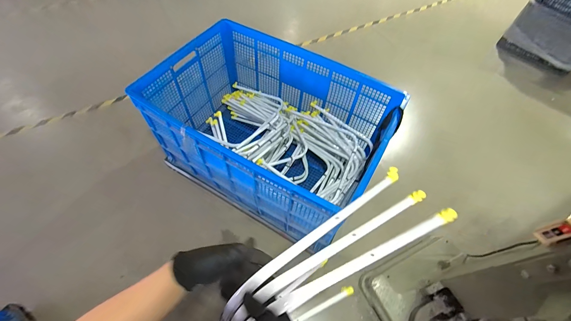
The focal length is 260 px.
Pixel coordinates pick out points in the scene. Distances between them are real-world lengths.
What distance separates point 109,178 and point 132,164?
0.15 metres

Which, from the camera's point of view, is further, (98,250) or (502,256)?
(98,250)

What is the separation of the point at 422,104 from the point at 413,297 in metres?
1.43

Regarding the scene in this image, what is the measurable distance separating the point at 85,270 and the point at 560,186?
331.7 centimetres

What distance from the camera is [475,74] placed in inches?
82.61

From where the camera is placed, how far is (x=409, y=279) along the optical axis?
4.342ft

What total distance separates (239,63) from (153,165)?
2.904 feet

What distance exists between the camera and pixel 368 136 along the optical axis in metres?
1.45

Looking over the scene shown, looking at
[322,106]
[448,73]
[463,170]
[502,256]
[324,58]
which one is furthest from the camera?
[448,73]

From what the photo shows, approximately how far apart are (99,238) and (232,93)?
1229mm

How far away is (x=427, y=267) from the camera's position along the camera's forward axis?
136.1cm

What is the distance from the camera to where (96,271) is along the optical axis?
158.6 centimetres

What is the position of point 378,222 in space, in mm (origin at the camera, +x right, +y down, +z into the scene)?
(176, 116, 496)

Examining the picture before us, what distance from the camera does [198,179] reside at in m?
1.54

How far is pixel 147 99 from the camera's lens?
1.21 meters

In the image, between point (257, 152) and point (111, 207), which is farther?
point (111, 207)

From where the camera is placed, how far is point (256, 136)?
139.4 centimetres

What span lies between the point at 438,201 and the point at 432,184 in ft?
0.40

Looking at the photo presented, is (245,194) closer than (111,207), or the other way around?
(245,194)

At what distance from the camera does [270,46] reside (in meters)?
1.43

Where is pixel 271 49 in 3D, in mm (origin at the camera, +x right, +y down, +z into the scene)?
(-76, -611, 1443)

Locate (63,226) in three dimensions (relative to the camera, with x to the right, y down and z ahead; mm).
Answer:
(-1283, 380, 1525)

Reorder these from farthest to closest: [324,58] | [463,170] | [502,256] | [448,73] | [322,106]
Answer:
[448,73] → [463,170] → [322,106] → [324,58] → [502,256]
